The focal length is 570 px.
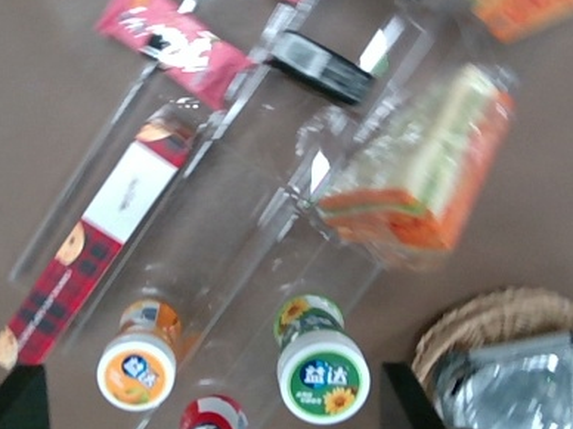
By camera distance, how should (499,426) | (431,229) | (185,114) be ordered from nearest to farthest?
(431,229) → (185,114) → (499,426)

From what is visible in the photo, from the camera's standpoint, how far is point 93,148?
1.750 feet

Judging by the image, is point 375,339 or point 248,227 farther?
point 375,339

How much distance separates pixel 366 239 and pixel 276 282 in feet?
0.698

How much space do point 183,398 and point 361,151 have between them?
351 mm

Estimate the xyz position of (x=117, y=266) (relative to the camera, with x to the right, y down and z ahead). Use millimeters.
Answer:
(-167, 51, 559)

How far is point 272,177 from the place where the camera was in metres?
0.550

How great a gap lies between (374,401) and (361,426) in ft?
0.104

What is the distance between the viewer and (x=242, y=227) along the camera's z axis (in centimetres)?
56.0

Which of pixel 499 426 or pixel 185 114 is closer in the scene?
pixel 185 114

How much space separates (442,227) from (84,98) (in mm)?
365

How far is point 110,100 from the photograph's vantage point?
0.525m

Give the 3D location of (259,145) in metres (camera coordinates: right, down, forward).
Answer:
(-0.027, -0.067, 0.541)

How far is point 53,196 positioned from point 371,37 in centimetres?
34.0

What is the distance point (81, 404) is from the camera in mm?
597

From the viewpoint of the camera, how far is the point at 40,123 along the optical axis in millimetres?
525

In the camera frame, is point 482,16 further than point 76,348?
No

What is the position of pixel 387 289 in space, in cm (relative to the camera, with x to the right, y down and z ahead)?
(10.1, 7.6, 58.9)

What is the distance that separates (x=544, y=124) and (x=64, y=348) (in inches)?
20.79

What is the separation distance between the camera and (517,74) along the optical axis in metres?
0.548

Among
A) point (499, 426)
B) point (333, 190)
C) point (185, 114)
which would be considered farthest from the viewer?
point (499, 426)

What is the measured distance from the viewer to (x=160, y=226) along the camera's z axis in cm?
55.3

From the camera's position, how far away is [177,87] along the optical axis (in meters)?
0.523
